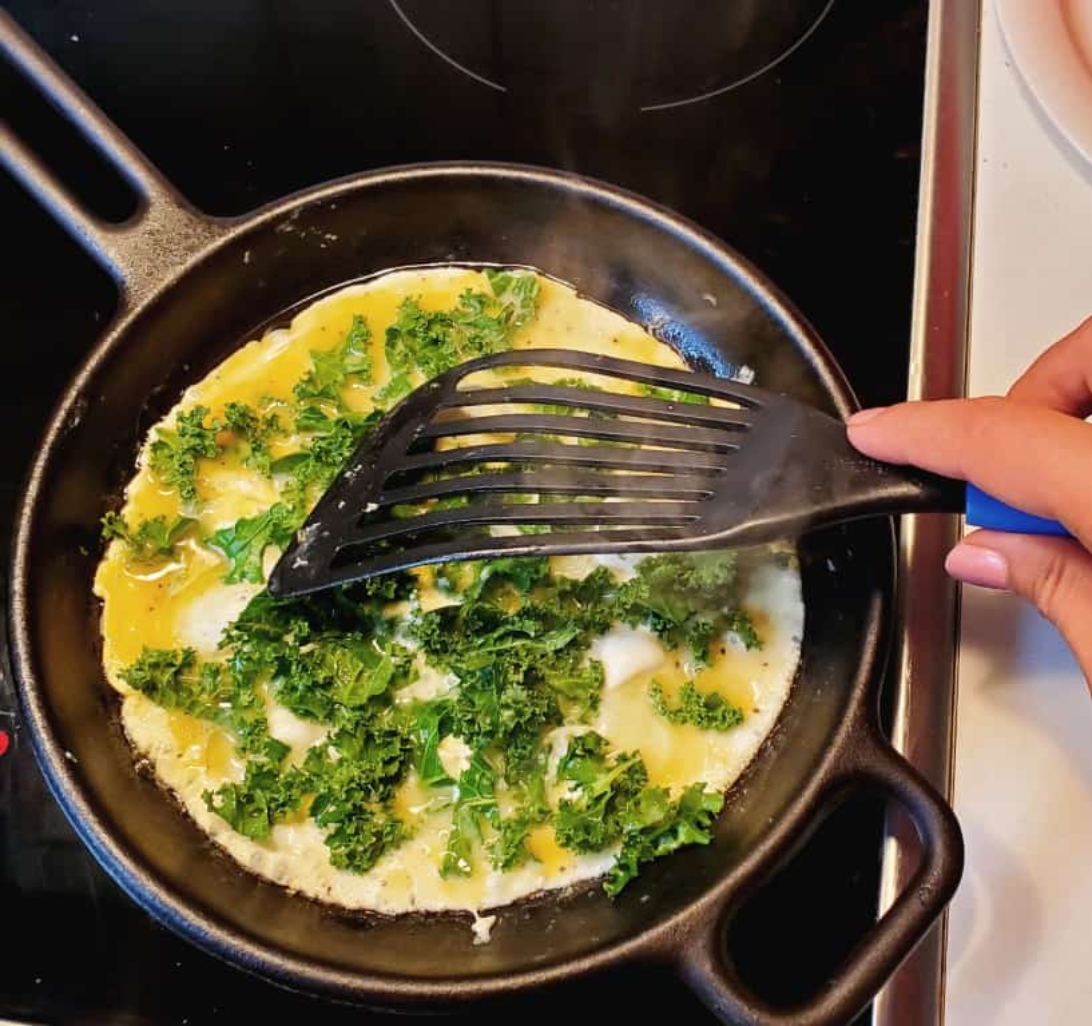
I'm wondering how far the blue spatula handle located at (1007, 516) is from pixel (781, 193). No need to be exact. Roughly 186mm.
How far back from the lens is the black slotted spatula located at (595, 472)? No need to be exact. Roughly 475mm.
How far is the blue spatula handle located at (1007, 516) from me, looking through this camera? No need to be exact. Roughly 426mm.
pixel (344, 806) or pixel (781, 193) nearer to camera Pixel (344, 806).
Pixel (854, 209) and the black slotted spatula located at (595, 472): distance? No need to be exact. Roughly 157mm.
